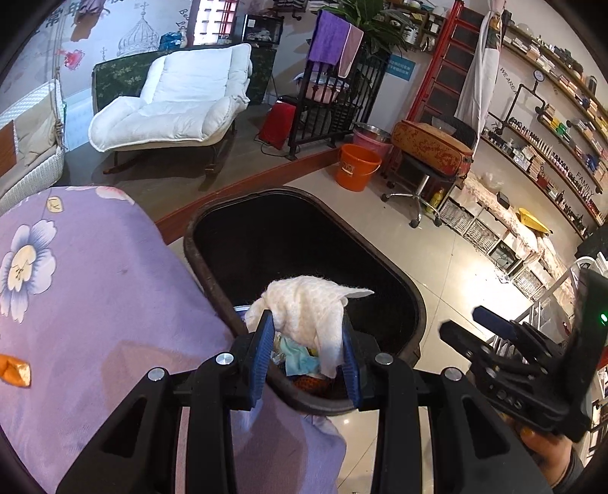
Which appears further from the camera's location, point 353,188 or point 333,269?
point 353,188

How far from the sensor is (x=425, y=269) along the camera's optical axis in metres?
1.222

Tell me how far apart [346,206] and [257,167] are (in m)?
0.600

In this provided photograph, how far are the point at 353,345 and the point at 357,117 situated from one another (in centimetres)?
209.8

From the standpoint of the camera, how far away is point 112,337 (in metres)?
0.120

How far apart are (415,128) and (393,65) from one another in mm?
923

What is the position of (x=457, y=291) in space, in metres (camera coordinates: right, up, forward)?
(0.901, -0.210, 1.163)

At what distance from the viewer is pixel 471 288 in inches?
47.54

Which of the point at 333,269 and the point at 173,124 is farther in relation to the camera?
the point at 173,124

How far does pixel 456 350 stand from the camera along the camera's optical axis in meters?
0.139

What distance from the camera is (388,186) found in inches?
69.89

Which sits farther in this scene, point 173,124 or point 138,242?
point 173,124

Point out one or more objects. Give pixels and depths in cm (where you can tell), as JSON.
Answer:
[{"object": "dark bin", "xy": [412, 300], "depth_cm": 26.7}, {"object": "crumpled white tissue", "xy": [310, 310], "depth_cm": 12.7}, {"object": "purple flowered cloth", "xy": [95, 296]}]

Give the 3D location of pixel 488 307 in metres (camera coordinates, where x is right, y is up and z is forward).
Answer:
(1.181, -0.330, 1.141)

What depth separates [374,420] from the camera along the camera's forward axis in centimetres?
65.4

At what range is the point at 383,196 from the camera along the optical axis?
62.01 inches

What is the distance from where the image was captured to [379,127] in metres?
1.871

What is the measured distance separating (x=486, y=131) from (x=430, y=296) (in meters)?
1.396
